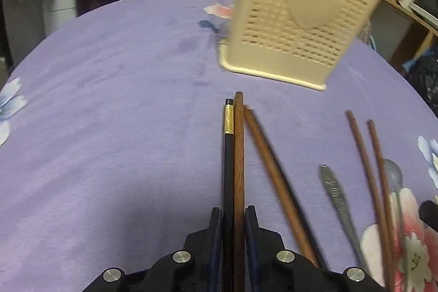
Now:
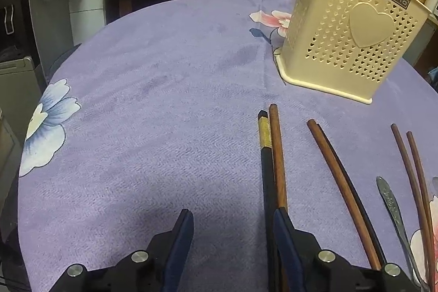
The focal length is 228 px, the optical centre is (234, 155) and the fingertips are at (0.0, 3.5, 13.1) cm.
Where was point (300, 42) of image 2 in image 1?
[237, 27]
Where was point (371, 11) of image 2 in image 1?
out of view
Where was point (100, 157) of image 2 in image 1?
[34, 148]
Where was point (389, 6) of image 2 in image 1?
out of view
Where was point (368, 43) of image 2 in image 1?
[312, 23]
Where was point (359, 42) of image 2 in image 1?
[301, 24]
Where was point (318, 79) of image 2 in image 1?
[259, 65]
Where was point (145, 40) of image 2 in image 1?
[95, 36]
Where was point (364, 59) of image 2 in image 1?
[309, 42]
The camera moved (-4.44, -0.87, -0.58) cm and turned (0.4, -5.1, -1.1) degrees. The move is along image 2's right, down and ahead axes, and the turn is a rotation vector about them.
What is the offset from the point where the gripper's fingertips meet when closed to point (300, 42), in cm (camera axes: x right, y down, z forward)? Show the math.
Same point in image 1: (237, 27)
Lens distortion: too large to triangulate
Estimated depth: about 20.4 cm
Right of the camera: about 6.7 cm
Down from the camera: about -11.4 cm
From the fingertips = (right, down, depth) - fingertips = (6.7, -11.4, 20.4) - (0.0, 3.5, 13.1) = (6.7, -14.9, 7.3) cm
Between the fingers? no
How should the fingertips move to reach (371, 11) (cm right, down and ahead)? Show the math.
Same point in image 1: out of view, so can't triangulate
Estimated depth: about 15.7 cm
Right of the camera: about 13.3 cm
Down from the camera: about -13.9 cm
From the fingertips = (right, down, depth) - fingertips = (13.3, -13.9, 15.7) - (0.0, 3.5, 13.1) = (13.3, -17.4, 2.6) cm
Between the fingers? no
